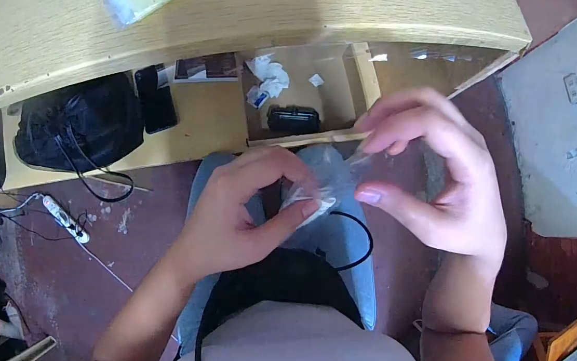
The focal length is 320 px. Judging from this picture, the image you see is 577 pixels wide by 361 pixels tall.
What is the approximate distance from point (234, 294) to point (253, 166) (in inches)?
9.03

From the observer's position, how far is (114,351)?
272 millimetres

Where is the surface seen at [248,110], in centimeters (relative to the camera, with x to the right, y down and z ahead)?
(-8.9, -15.9, 70.6)

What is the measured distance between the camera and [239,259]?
23.7 centimetres

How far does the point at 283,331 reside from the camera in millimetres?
325

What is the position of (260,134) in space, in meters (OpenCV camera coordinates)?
(-0.062, -0.104, 0.711)

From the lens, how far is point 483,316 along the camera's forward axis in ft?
0.941

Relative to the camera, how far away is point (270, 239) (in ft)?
0.796

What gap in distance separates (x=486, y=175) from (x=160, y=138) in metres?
0.665

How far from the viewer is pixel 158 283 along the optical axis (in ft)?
0.850

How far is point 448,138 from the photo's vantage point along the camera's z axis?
16.4 centimetres

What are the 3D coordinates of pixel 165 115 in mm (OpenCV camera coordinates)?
(-281, -149, 686)

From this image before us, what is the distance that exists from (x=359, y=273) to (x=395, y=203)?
39.2 centimetres

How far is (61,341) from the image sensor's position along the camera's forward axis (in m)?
1.045

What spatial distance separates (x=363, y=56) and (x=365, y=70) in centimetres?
4.5

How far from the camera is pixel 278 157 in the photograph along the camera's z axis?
243mm
